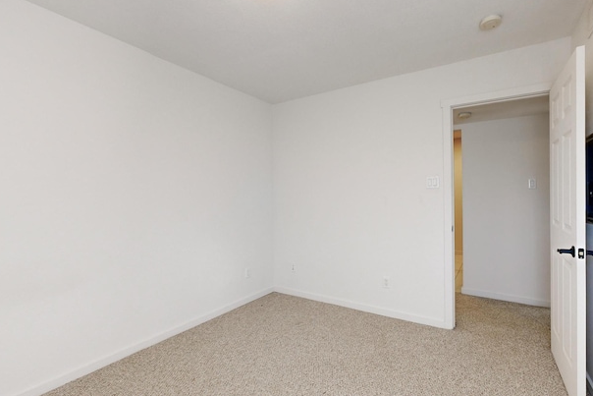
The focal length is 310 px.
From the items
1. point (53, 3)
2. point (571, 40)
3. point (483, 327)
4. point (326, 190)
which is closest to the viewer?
point (53, 3)

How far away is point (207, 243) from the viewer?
3260 millimetres

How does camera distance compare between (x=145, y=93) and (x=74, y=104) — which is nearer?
(x=74, y=104)

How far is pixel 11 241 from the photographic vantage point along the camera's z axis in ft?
6.42

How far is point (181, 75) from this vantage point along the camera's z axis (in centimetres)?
299

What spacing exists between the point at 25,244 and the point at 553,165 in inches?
147

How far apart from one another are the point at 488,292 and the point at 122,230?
426 centimetres

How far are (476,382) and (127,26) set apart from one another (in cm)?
352

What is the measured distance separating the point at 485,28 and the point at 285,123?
238 cm

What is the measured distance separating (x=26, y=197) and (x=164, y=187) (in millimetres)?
995

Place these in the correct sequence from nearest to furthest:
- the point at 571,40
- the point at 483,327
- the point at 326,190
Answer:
the point at 571,40
the point at 483,327
the point at 326,190

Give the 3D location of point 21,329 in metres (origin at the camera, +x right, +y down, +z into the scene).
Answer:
(-1.75, 0.84, 1.99)

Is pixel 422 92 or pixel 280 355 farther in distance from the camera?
pixel 422 92

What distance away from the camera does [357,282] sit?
3.52 metres

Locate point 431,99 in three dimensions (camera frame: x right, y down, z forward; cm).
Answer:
(133, -97, 302)

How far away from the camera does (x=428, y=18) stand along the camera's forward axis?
2172 millimetres

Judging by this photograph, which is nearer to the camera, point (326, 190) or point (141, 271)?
point (141, 271)

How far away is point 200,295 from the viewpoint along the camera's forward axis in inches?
125

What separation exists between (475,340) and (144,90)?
3.60 m

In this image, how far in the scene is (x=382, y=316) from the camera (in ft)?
10.7

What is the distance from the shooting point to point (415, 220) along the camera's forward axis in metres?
3.14

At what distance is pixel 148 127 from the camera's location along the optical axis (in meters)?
2.72

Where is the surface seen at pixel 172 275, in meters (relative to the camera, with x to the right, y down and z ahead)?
(-1.16, 0.73, 2.92)
